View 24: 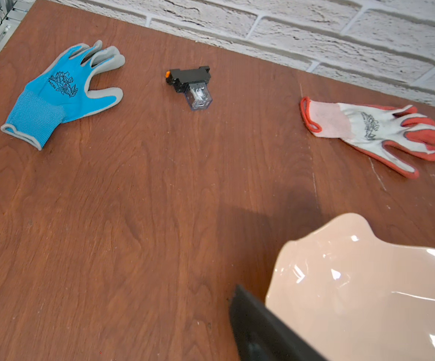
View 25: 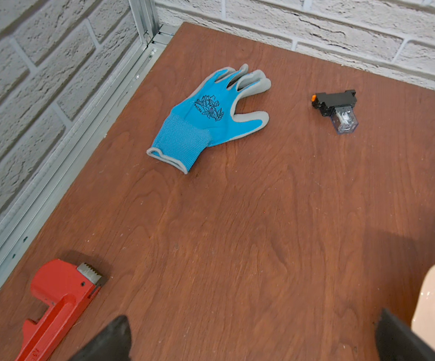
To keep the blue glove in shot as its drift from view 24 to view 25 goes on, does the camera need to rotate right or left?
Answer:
right
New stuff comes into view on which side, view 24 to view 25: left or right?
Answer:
left
